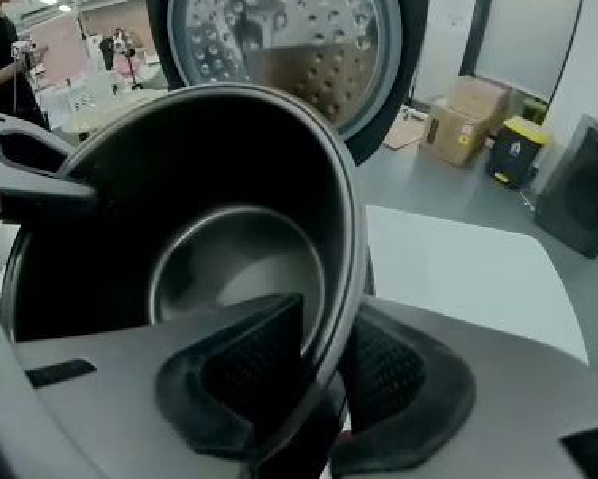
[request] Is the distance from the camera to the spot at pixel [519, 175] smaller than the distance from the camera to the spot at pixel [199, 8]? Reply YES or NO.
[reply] NO.
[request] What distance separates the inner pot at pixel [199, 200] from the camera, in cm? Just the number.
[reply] 18.6
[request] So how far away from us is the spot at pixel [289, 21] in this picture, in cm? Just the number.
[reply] 14.6
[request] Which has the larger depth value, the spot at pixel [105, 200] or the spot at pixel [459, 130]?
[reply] spot at pixel [459, 130]
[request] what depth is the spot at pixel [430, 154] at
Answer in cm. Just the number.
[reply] 194.6
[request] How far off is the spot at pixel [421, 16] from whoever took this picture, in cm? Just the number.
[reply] 10.4
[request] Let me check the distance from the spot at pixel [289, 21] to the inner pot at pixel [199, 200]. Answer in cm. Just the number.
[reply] 16.9
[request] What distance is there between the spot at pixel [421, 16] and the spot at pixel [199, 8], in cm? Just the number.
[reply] 20.0
